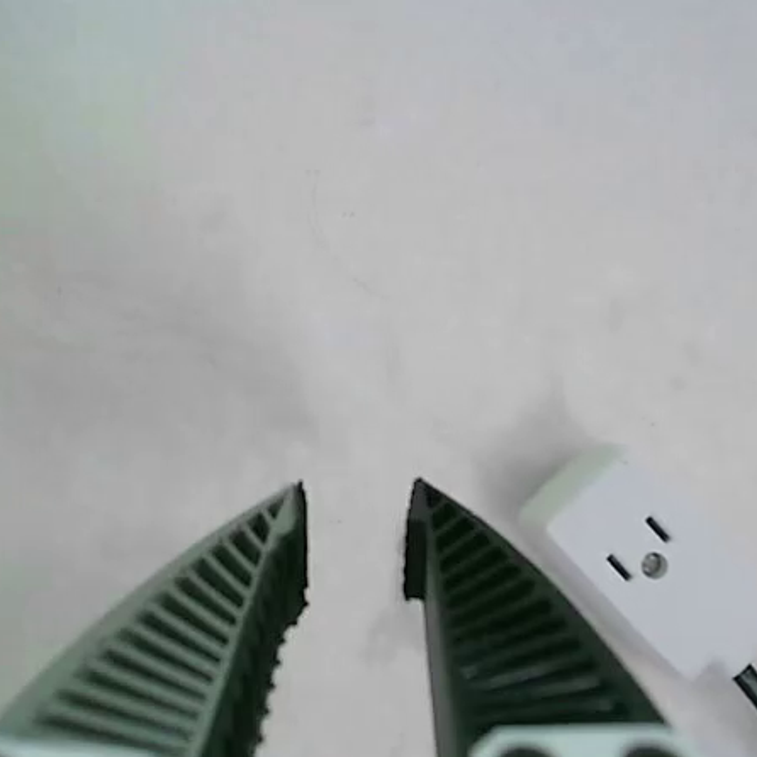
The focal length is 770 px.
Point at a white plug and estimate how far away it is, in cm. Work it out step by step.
Position in the image: (635, 547)
Edges: (559, 473), (748, 663)
Apparent size = √((748 − 559)² + (663 − 473)²) = 268 px
Actual size ≈ 5.4 cm
Depth = focal length × actual size ÷ apparent size = 770 × 5.4 ÷ 268 = 15.5 cm
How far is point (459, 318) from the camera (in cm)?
17.3
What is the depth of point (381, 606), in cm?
16.9
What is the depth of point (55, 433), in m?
0.17
